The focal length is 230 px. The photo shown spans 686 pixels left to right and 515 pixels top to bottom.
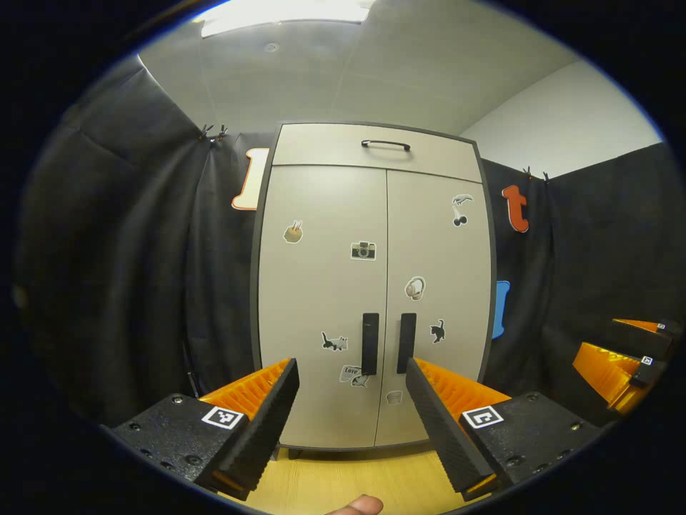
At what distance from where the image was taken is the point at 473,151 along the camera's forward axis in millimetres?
453

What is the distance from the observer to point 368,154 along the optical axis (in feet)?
1.427

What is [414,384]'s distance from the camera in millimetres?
118

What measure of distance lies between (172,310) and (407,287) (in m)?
0.749

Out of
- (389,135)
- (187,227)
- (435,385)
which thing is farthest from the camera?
(187,227)

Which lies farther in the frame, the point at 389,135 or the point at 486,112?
the point at 486,112

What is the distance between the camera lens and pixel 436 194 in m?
0.417

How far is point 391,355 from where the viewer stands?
37.1 centimetres

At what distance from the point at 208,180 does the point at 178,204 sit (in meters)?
0.191

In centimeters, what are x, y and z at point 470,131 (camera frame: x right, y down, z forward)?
(133.9, -154.1, 181.4)

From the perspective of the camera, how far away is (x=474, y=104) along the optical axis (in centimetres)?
141.2

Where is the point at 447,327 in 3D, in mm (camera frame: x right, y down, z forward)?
(195, 150, 377)

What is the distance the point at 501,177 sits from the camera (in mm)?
850

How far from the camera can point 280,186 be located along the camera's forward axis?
1.351 feet

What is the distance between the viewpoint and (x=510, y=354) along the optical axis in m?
0.764

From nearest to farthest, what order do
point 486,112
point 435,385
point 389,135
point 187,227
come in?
1. point 435,385
2. point 389,135
3. point 187,227
4. point 486,112

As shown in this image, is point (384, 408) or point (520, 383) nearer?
point (384, 408)

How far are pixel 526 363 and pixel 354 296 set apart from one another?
1.120 metres

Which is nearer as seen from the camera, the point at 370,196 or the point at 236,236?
the point at 370,196

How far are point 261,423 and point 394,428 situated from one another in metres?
0.464

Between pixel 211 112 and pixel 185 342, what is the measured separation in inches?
98.17

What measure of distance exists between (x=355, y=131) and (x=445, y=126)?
2.146 m

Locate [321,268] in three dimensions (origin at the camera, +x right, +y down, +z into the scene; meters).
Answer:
(-0.038, 0.022, 0.390)
